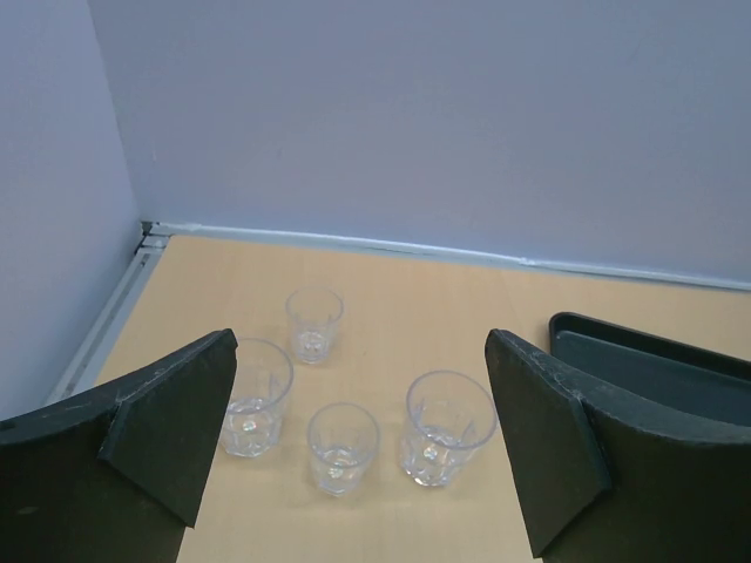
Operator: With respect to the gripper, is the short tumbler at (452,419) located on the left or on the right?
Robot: right
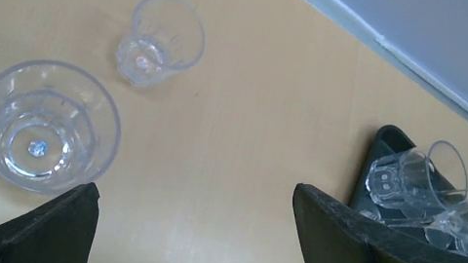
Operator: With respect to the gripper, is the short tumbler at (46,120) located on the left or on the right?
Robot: left
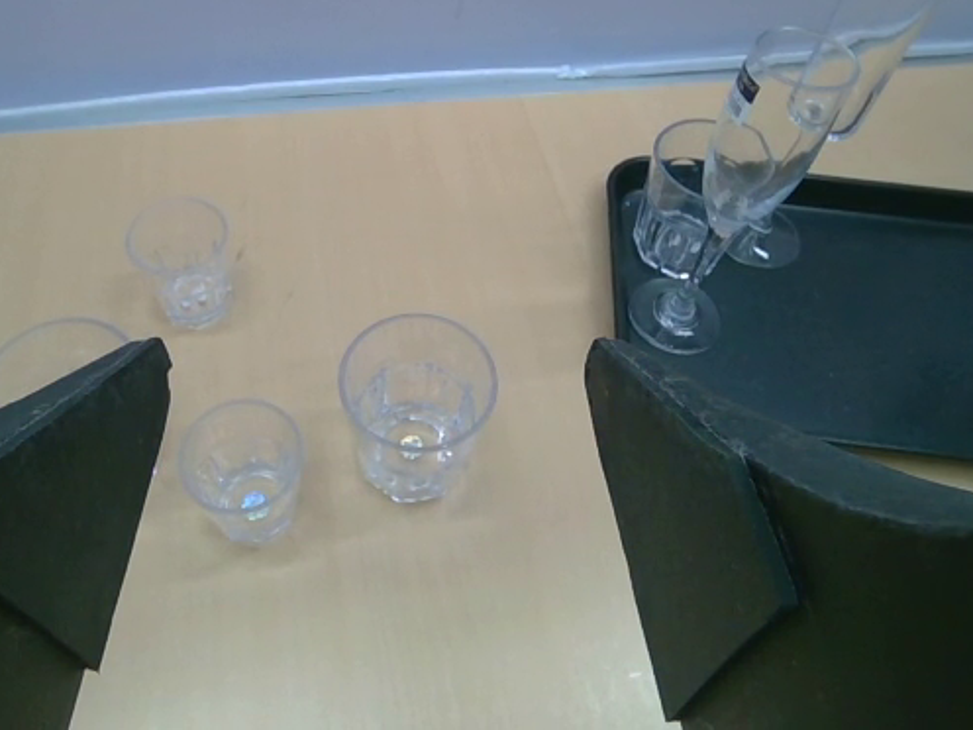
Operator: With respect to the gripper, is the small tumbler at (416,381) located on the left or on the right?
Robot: right
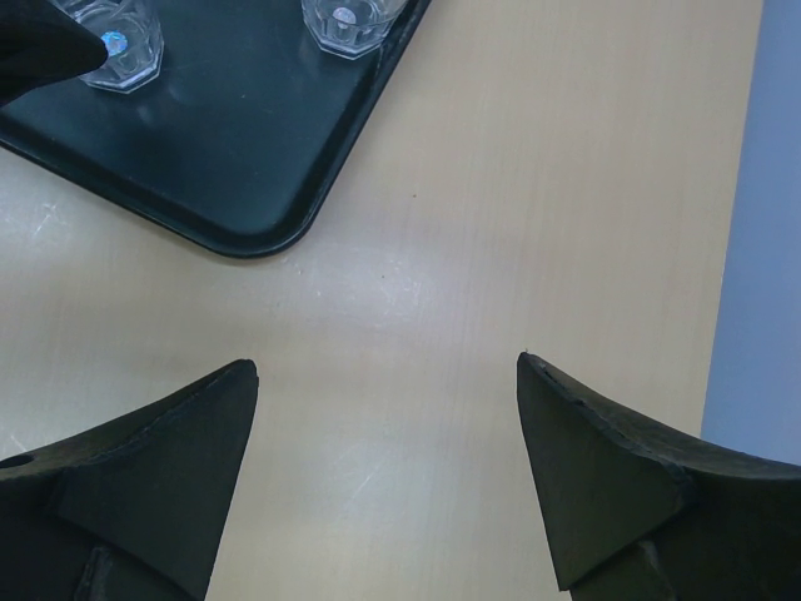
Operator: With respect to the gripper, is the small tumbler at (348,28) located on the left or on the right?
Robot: left
